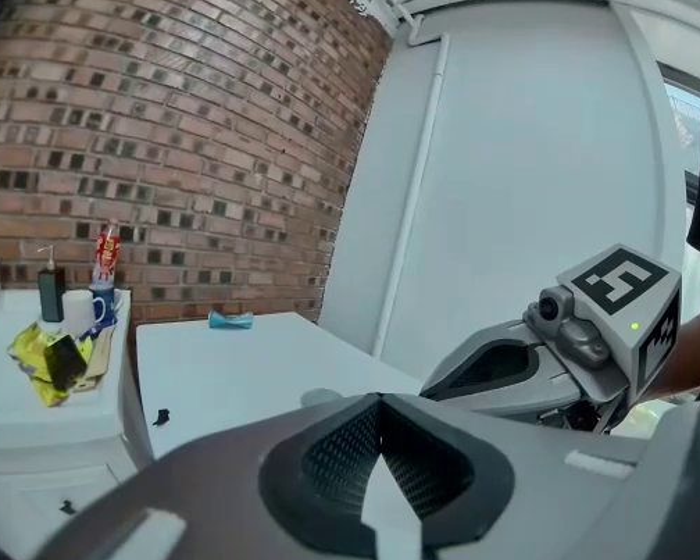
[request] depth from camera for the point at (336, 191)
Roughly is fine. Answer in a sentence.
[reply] Looking through the camera, the point at (336, 191) is about 1.02 m away.
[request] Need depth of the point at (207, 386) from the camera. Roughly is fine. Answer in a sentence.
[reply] The camera's distance to the point at (207, 386) comes out to 0.37 m.
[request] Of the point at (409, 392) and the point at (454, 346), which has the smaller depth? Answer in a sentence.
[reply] Of the point at (409, 392) and the point at (454, 346), the camera is closer to the point at (409, 392).
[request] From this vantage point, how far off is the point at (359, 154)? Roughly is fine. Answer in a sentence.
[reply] From the viewpoint of this photo, the point at (359, 154) is 1.03 m away.
